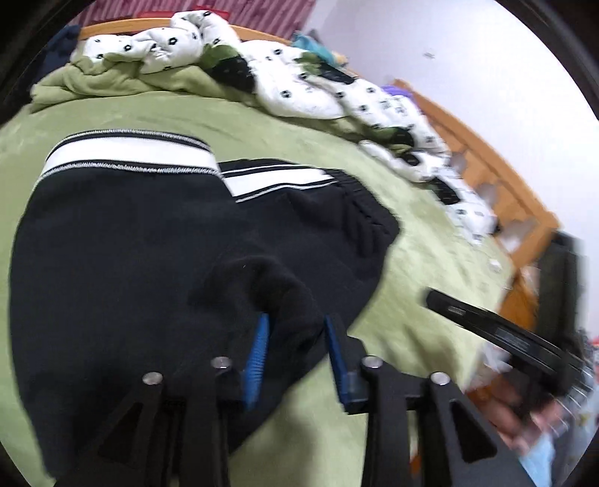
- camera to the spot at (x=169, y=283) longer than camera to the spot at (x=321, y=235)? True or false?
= false
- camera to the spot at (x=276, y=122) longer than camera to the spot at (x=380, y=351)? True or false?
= true
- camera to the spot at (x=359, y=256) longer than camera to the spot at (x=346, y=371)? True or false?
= true
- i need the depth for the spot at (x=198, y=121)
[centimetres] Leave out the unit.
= 37.1
